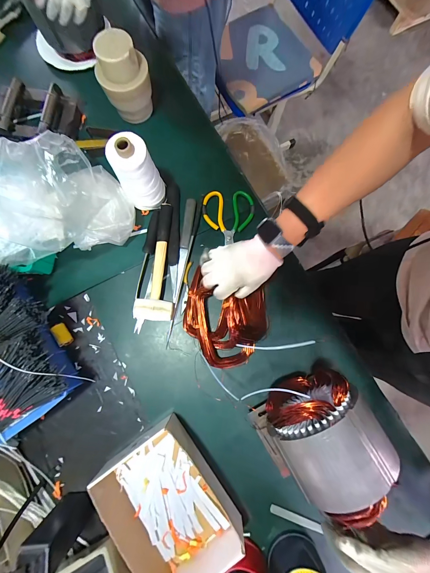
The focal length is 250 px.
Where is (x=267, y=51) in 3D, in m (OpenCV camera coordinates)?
(0.224, -0.997, 1.047)

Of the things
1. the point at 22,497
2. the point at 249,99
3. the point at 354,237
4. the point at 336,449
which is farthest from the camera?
the point at 354,237

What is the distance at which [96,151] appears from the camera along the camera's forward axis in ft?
2.004

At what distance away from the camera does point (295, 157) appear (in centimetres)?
150.6

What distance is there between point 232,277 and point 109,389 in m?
0.370

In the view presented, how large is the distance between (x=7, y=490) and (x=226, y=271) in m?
0.567

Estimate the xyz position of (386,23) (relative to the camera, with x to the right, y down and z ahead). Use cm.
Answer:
(117.1, -179.9, 168.7)

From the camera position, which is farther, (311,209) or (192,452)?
(192,452)

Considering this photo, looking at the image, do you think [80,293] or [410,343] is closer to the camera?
[410,343]

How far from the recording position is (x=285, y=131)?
154.5cm

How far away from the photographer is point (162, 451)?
1.670ft

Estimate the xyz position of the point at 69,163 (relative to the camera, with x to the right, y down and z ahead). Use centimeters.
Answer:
(-30.6, -25.9, 51.8)

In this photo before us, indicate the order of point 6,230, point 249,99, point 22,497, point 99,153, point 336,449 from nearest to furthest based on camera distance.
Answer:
point 336,449, point 6,230, point 22,497, point 99,153, point 249,99

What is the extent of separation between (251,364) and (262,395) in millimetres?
64

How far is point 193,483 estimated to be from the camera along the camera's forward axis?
0.488 m

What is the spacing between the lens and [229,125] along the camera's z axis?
96.9 cm

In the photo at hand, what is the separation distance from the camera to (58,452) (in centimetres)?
51.7

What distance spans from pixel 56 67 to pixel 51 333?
718 millimetres

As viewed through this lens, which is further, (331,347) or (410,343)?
(331,347)

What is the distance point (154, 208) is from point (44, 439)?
1.824 ft

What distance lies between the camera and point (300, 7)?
3.726 feet

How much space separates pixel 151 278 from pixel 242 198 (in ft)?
0.941

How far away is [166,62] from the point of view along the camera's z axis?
24.88 inches
